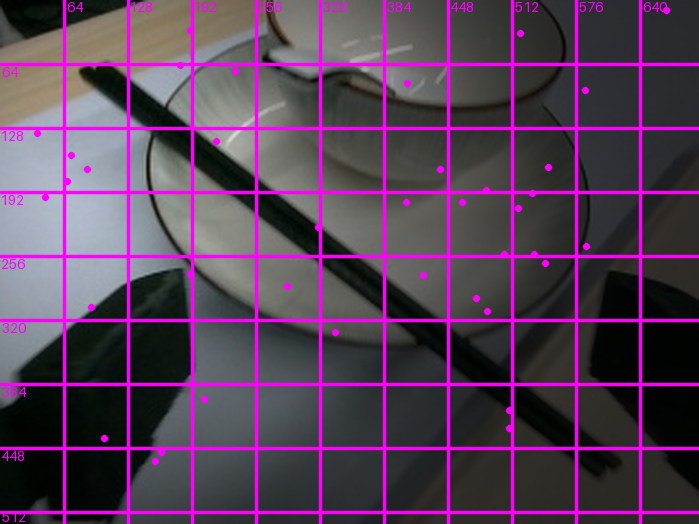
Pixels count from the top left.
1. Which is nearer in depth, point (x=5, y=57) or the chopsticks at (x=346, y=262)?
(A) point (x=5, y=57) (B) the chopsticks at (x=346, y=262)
B
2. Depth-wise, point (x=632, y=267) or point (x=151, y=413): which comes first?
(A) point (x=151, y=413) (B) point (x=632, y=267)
A
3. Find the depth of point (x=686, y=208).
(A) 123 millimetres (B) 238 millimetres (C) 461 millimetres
B
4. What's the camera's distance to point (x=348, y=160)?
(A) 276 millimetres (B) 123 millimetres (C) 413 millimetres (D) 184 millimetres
D
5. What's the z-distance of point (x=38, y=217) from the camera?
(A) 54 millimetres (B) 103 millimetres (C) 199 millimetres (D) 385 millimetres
C
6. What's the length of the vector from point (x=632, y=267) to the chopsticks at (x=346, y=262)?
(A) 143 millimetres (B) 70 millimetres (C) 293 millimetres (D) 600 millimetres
A
